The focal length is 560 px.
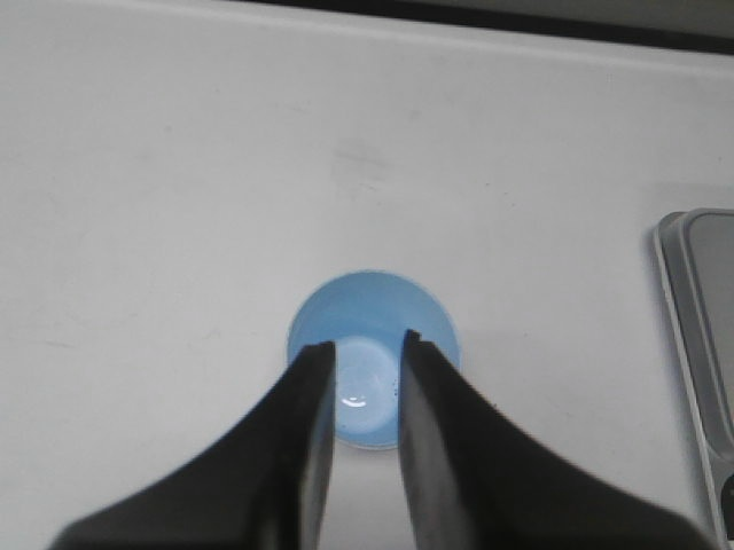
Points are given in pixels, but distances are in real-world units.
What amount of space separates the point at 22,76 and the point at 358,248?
9.42 inches

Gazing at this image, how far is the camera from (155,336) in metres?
0.306

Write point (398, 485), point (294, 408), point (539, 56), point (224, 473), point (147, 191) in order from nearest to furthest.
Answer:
point (224, 473), point (294, 408), point (398, 485), point (147, 191), point (539, 56)

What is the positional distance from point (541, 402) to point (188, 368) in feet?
0.639

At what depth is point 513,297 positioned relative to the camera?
340 mm

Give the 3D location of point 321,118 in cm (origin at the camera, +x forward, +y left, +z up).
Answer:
(37.3, 3.1, 8.7)

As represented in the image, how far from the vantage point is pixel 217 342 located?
1.013ft

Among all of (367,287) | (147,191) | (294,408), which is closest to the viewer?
(294,408)

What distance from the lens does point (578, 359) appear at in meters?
0.329

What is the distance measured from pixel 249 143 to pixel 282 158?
0.023 meters

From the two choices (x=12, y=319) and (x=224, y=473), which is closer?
(x=224, y=473)

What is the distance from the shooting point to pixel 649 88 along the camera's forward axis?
16.48 inches

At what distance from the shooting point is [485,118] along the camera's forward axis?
39.0 cm

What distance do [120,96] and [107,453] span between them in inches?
8.49

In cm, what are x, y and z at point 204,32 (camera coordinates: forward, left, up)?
(38.8, 11.2, 14.9)

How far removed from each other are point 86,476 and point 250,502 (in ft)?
0.853

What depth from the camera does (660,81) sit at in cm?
42.3

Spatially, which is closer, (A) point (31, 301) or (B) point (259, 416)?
(B) point (259, 416)

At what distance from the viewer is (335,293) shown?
0.260 meters

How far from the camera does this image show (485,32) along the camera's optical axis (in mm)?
421

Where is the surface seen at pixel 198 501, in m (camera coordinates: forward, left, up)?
(0.063, 0.019, -0.028)

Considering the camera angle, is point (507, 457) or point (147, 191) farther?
point (147, 191)

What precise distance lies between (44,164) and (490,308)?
0.914ft
